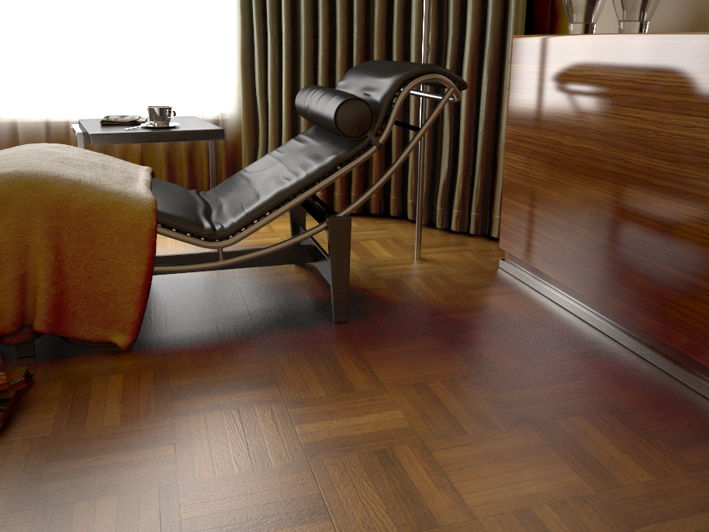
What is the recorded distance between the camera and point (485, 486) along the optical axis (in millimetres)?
1400

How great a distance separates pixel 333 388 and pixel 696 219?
100 centimetres

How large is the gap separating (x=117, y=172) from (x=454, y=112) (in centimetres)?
155

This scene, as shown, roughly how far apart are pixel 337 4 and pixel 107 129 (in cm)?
127

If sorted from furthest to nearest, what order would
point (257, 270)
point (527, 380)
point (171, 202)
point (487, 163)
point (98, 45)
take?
point (98, 45)
point (487, 163)
point (257, 270)
point (171, 202)
point (527, 380)

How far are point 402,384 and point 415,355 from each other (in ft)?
0.58

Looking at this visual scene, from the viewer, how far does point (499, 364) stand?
1.91 meters

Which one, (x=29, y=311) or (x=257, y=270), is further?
(x=257, y=270)

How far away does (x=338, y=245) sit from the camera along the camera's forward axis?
2.10 metres

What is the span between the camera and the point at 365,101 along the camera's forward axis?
2.03 meters

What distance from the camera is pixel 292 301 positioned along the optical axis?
92.6 inches

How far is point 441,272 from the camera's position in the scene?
105 inches

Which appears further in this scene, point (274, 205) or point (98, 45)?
point (98, 45)

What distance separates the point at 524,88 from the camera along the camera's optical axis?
94.1 inches

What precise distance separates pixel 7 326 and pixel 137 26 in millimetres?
2121

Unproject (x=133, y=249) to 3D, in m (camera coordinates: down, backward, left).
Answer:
(-0.05, -1.91, 0.61)

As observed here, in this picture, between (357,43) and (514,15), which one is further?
(357,43)

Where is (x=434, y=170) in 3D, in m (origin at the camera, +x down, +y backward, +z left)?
(-0.46, -3.23, -0.38)

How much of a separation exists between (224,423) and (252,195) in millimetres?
807

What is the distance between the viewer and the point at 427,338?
2071 mm

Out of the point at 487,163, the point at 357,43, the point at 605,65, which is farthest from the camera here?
the point at 357,43

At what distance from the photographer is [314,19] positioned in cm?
327

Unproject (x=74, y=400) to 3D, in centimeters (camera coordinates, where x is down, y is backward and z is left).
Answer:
(32, -171, 68)
